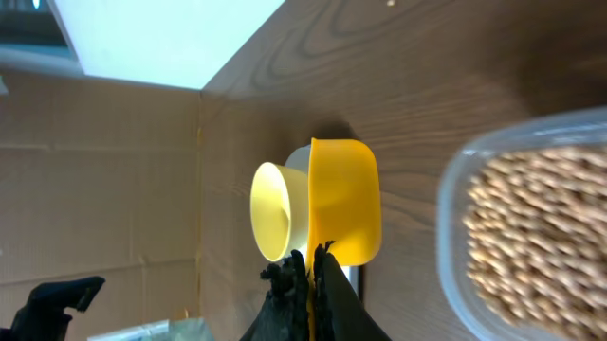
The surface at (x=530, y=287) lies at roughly 6.2 in from the camera.
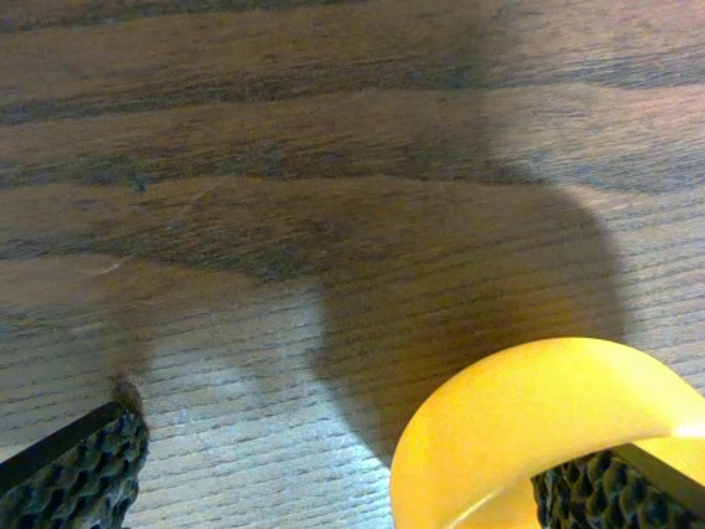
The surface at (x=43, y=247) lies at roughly 3.1 in from the camera.
